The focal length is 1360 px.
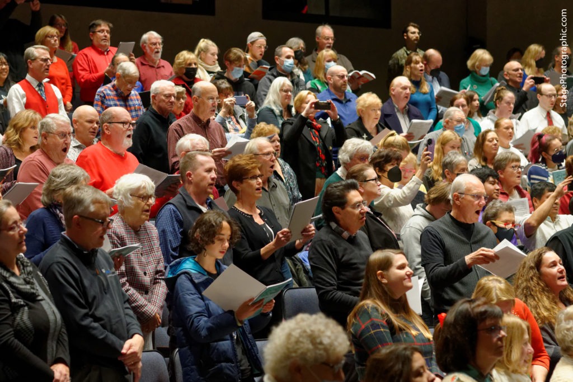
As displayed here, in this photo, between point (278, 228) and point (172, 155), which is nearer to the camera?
point (278, 228)

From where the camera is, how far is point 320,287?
6.29 meters

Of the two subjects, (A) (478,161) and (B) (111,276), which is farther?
(A) (478,161)

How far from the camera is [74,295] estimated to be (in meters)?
5.05

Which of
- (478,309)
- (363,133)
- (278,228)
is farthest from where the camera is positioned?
(363,133)

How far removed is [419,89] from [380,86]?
5.66 metres

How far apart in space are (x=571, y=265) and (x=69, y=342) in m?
3.64

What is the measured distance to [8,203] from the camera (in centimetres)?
486

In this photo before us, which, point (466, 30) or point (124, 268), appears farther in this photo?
point (466, 30)

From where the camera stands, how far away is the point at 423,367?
13.8ft

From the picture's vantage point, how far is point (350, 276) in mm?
6450

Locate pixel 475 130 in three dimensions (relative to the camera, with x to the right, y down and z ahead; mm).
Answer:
(1847, -596, 13251)

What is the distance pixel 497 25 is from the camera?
19.9 metres

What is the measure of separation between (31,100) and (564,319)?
5707mm

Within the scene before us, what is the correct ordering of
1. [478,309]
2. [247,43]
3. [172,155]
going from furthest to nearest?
[247,43] → [172,155] → [478,309]

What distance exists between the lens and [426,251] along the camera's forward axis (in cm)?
711

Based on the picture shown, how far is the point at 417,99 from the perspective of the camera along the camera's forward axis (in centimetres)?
1376

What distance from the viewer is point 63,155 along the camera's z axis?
766cm

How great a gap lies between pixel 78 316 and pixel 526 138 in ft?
26.4

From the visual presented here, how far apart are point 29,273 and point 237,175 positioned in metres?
2.55

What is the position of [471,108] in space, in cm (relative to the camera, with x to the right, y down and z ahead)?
(195, -86, 1425)

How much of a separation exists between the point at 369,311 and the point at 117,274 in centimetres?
112

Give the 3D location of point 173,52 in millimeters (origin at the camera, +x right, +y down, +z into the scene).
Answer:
(-1391, -1697, 16641)
